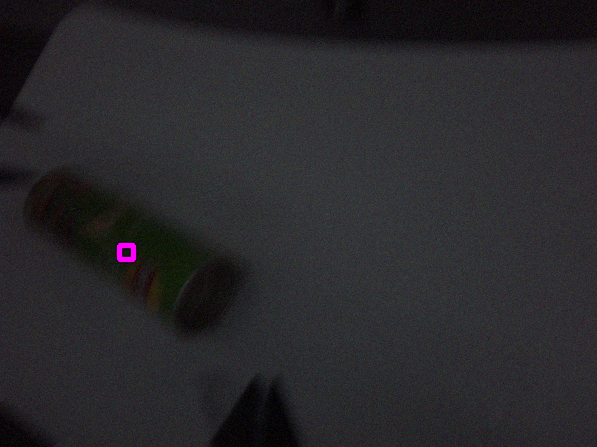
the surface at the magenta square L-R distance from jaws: 134 mm left
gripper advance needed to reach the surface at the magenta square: 206 mm
